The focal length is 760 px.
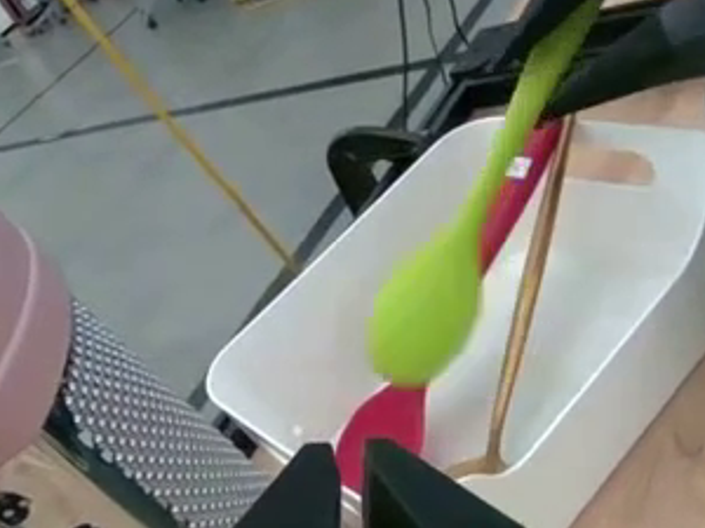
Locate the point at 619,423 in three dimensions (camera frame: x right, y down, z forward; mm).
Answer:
(98, 60, 291)

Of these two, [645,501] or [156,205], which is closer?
[645,501]

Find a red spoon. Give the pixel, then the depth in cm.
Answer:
(391, 411), 33.3 cm

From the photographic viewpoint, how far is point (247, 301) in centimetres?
210.7

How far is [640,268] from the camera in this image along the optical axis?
366mm

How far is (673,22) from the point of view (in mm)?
289

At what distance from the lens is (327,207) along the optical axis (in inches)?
90.62

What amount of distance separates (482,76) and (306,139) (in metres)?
2.21

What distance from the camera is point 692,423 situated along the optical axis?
12.02 inches

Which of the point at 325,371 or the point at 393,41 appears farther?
the point at 393,41

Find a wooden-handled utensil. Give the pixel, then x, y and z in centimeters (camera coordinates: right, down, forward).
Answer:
(527, 289), at (7.1, 1.1, 32.4)

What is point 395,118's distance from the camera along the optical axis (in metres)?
2.54

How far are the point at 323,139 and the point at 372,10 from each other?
0.99m

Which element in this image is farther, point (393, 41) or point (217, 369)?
point (393, 41)

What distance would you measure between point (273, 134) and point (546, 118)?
262.0 centimetres

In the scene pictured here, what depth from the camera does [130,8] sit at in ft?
17.46

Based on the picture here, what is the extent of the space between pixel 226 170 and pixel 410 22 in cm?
94.8

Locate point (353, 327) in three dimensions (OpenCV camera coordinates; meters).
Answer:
(0.000, 0.031, 0.364)

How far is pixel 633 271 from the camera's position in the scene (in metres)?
0.37
